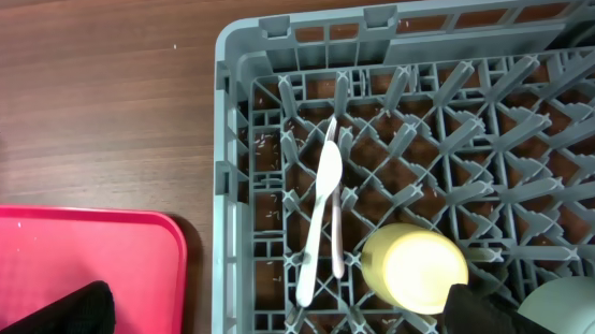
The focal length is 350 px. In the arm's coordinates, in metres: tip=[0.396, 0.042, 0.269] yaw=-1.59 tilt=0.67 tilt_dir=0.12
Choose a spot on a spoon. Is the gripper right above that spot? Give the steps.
Spoon: at (329, 174)
Going straight down, the gripper lands at: (306, 269)
Offset right in the picture: about 0.022 m
Offset up in the picture: about 0.086 m
Picture right, in the arm's axes = (cos(yaw), sin(yaw)) = (cos(-1.59), sin(-1.59)) = (-0.019, -1.000)
Picture up, in the arm's axes = (-sin(yaw), cos(yaw)) = (1.000, -0.019)
Move = offset right * picture right + offset up * picture up = 0.022 * (-0.019, -1.000) + 0.086 * (1.000, -0.019) = (0.086, -0.024) m
Target = tip + move = (0.396, 0.042) + (0.086, -0.024) = (0.482, 0.018) m
Distance to move = sqrt(0.086^2 + (-0.024)^2) = 0.089 m
Lined up (within 0.02 m)? 0.089 >= 0.02, so no
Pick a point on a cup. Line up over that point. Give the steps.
Cup: at (412, 259)
Going straight down, the gripper lands at: (306, 269)
Offset right in the picture: about 0.077 m
Offset up in the picture: about 0.010 m
Picture right, in the arm's axes = (cos(yaw), sin(yaw)) = (cos(-1.59), sin(-1.59)) = (-0.019, -1.000)
Picture up, in the arm's axes = (-sin(yaw), cos(yaw)) = (1.000, -0.019)
Move = offset right * picture right + offset up * picture up = 0.077 * (-0.019, -1.000) + 0.010 * (1.000, -0.019) = (0.009, -0.077) m
Target = tip + move = (0.396, 0.042) + (0.009, -0.077) = (0.405, -0.035) m
Distance to move = sqrt(0.009^2 + (-0.077)^2) = 0.078 m
Already lined up (within 0.02 m)? 0.078 >= 0.02, so no
